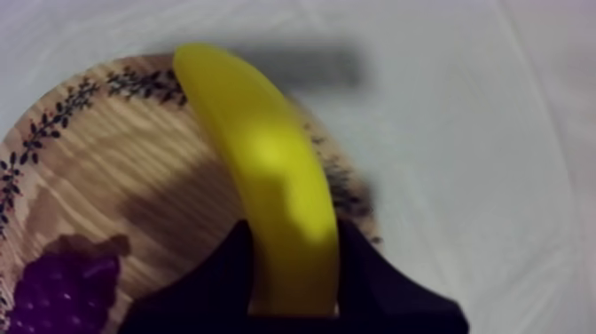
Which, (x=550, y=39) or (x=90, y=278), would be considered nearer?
(x=90, y=278)

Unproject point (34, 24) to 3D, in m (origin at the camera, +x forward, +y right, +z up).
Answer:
(0.178, -0.201, 0.105)

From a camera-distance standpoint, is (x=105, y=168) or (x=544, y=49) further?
(x=544, y=49)

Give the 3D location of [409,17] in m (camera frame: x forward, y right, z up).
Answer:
(0.248, 0.081, 0.120)

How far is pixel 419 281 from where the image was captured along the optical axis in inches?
9.87

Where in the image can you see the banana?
(265, 169)

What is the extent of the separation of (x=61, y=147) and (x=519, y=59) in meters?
0.394

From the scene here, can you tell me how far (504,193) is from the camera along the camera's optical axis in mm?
273

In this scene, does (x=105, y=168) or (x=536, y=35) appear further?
(x=536, y=35)

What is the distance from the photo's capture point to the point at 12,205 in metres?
0.173

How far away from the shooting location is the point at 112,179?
19.7 cm

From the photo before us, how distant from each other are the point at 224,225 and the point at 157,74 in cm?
10.6

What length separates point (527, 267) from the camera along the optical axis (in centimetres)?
28.4

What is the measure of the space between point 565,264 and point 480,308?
0.469 feet

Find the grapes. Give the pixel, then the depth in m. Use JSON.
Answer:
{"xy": [61, 283], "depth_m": 0.148}

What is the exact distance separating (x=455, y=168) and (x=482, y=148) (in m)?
0.036

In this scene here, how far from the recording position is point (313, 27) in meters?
0.230

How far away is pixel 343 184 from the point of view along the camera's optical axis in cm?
22.4

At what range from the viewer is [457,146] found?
259 millimetres
